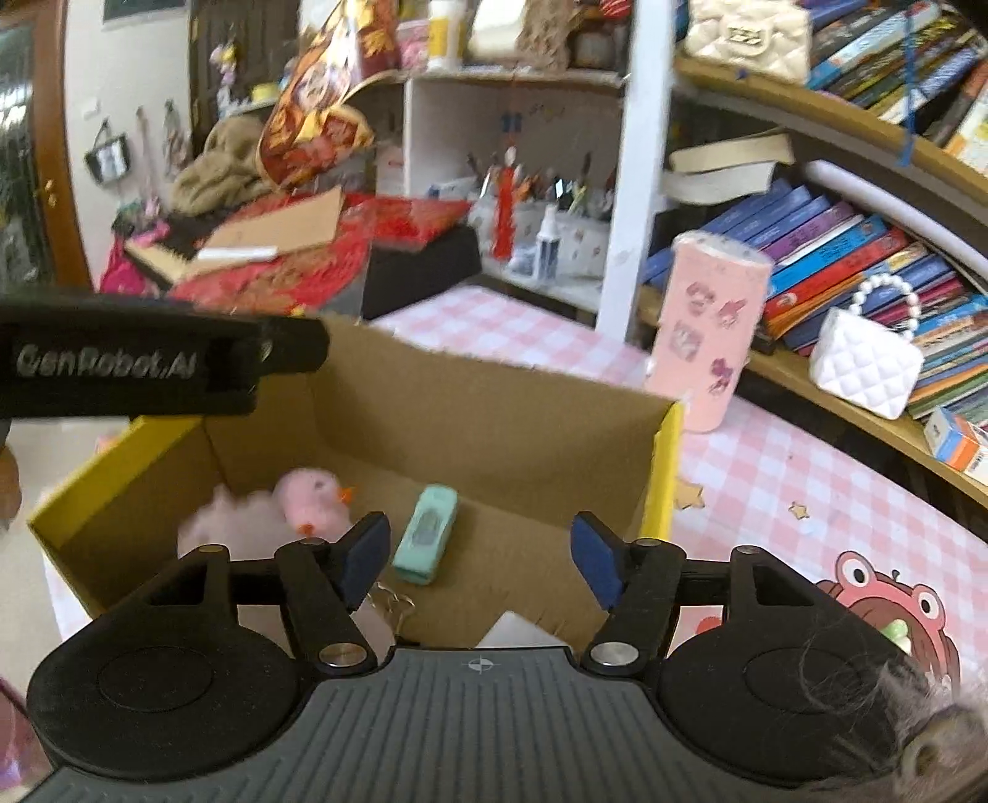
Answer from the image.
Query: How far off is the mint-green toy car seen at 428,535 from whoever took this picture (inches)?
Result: 10.3 in
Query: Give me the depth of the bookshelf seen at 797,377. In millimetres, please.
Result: 394 mm
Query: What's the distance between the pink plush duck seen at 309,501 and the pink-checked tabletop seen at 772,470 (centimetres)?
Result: 36.8 cm
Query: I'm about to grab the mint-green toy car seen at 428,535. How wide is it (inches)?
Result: 1.0 in
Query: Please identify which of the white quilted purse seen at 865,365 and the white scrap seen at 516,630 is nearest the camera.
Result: the white scrap
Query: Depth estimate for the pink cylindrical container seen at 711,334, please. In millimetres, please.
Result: 328 mm
